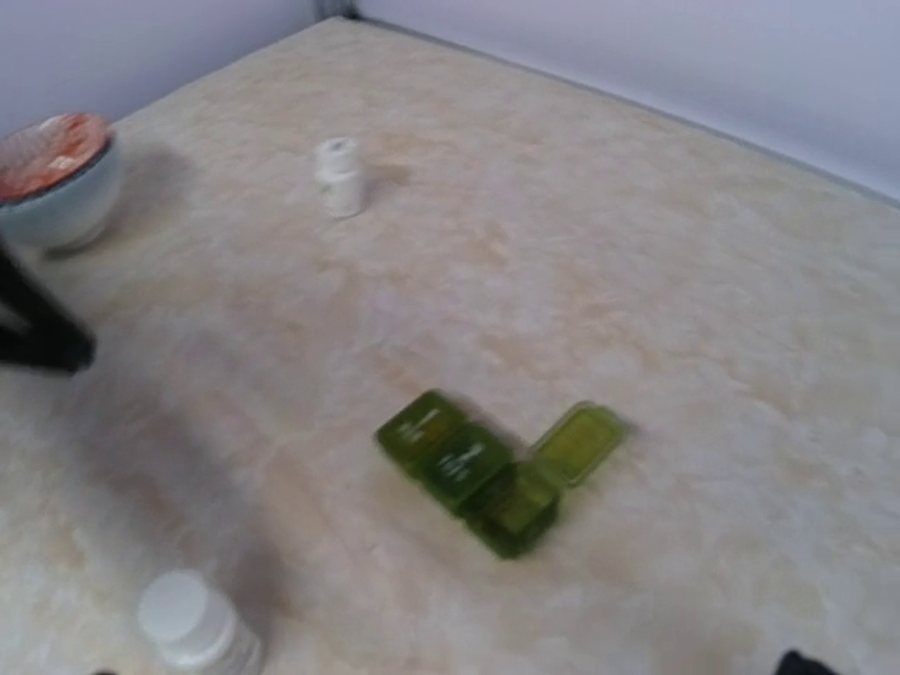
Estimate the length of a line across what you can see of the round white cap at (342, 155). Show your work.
Physical size ≈ 2.8 cm
Edges: (317, 155), (357, 155)
Apparent size = 357 - 317 = 40 px
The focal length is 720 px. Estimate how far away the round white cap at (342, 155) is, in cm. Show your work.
Distance from the camera = focal length * physical size / apparent size = 720 * 2.8 / 40 = 50.4 cm
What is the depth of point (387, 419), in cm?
37.2
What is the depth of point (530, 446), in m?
0.349
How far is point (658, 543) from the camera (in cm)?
30.4
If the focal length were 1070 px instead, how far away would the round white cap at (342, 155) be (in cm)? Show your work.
Distance from the camera = focal length * physical size / apparent size = 1070 * 2.8 / 40 = 74.9 cm
